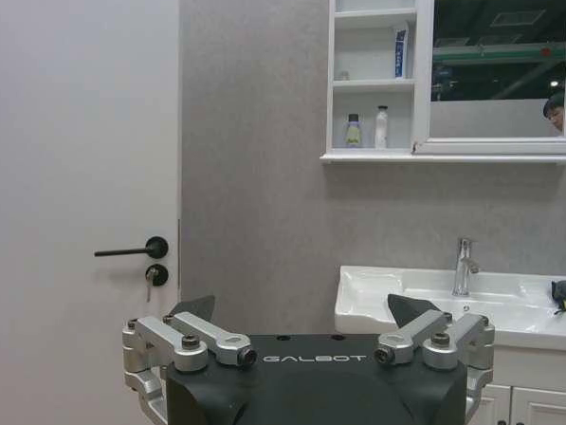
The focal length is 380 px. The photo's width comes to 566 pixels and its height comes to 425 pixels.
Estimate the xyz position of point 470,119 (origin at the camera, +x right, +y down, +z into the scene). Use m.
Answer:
(0.281, -0.140, 0.556)

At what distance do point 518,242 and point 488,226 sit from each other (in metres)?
0.05

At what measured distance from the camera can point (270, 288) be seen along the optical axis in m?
0.67

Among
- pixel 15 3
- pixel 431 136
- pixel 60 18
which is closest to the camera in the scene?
pixel 15 3

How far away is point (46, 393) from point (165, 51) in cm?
47.3

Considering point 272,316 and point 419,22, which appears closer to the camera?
point 419,22

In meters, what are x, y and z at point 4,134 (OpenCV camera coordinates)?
(-0.333, -0.094, 0.442)

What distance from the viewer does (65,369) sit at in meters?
0.50

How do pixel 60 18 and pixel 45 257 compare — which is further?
pixel 45 257

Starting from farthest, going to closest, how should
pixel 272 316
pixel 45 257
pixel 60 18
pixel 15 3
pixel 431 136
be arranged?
pixel 272 316 → pixel 431 136 → pixel 45 257 → pixel 60 18 → pixel 15 3

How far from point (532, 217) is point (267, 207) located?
43.3 centimetres

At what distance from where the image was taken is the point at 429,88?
560 millimetres

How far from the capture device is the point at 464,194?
24.00 inches

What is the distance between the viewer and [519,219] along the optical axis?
23.54 inches

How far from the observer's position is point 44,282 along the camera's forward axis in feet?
1.67

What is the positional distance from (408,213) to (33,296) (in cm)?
57.1

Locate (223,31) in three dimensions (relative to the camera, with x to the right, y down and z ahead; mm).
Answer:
(-104, -313, 646)

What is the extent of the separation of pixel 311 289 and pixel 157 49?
1.476ft

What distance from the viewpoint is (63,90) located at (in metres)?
0.49

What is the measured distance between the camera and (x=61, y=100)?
50.0 cm

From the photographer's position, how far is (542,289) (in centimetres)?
56.4

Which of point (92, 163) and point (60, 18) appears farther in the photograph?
point (92, 163)

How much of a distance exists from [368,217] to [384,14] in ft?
1.02
